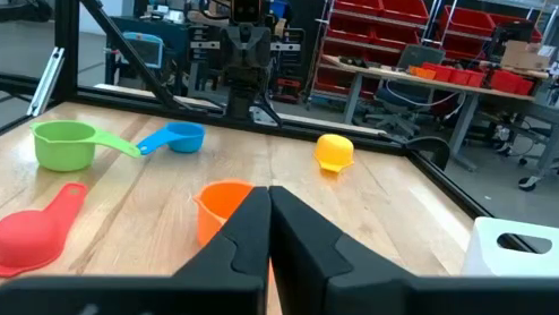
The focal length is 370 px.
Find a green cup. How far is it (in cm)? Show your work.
Location: (56, 139)
Endpoints: (36, 149), (120, 138)
Span in pixels = √((120 − 36)² + (149 − 138)²) = 85 px
Real span ≈ 10.3 cm
Depth = focal length × real span / span in pixels = 370 × 10.3 / 85 = 44.8 cm
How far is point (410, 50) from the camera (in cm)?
352.2
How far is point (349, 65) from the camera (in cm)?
320.3
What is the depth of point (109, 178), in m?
0.479
